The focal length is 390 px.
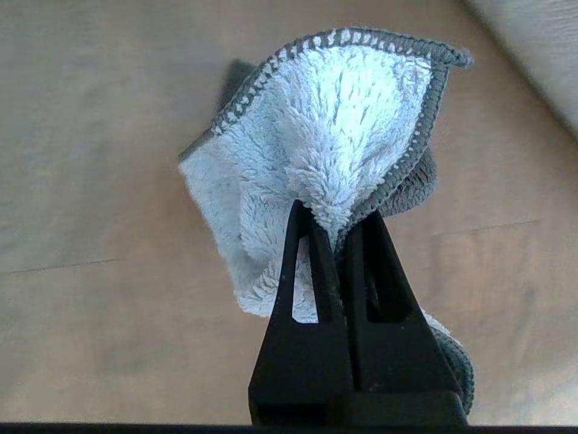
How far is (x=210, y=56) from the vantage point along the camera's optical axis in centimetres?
27.8

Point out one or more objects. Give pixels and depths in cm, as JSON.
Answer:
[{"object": "cloth", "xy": [335, 121], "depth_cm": 8.7}, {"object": "brown plank floor", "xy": [34, 181], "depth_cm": 26.7}]

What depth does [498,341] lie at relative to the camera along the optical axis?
0.379 meters

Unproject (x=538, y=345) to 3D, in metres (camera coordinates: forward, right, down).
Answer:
(0.390, 0.252, 0.130)

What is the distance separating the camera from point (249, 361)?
333mm

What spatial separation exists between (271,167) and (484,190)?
0.314 meters

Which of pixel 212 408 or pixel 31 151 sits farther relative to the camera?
pixel 212 408

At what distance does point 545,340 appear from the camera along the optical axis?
39.1cm

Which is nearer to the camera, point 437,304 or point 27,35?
point 27,35

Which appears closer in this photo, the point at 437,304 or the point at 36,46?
the point at 36,46

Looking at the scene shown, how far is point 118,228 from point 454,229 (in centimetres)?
28.3

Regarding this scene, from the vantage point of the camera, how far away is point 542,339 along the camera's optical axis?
39.0cm

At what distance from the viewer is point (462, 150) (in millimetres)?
349

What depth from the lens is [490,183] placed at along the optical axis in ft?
1.186

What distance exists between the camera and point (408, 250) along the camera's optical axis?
350mm

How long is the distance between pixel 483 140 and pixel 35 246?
0.369 meters

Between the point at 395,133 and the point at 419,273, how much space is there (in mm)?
287

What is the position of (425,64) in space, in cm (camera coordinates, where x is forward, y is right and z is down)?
(8.9, 3.1, -3.5)
